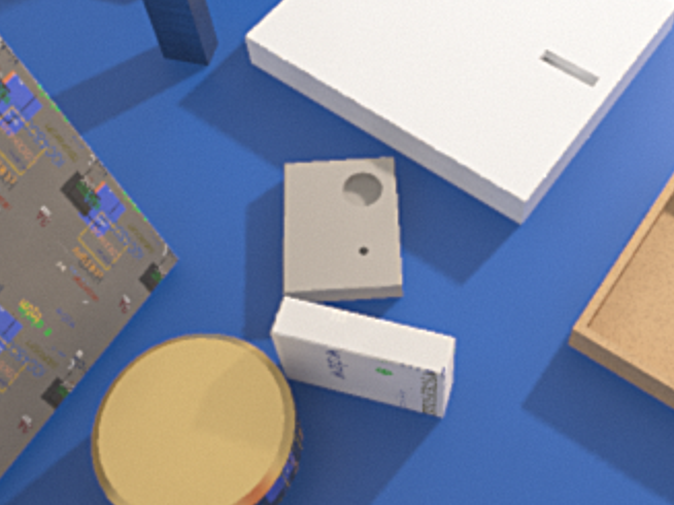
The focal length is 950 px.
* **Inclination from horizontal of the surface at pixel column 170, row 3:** 90 deg
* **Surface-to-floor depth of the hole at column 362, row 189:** 0.2 inches
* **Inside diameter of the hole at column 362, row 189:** 0.8 inches
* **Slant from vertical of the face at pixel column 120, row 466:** 90 deg
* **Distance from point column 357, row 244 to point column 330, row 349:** 3.2 inches
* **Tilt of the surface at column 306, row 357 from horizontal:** 90 deg
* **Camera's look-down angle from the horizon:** 62 deg
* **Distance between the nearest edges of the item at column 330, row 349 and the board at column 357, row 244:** 0.9 inches
